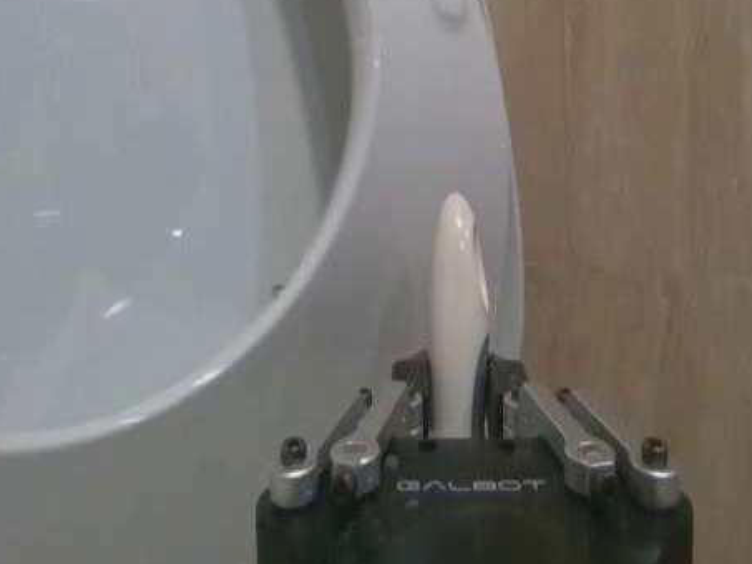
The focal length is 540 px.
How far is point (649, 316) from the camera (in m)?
0.482
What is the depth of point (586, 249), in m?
0.528
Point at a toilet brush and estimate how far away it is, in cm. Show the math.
Pixel: (457, 299)
Opposite edges: (430, 315), (489, 317)
Span in pixels = √((489 − 430)² + (317 − 315)²) = 59 px
True span ≈ 2.0 cm
Distance from the camera = focal length × true span ÷ span in pixels = 540 × 2.0 ÷ 59 = 18.3 cm
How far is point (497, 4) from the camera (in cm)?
61.3
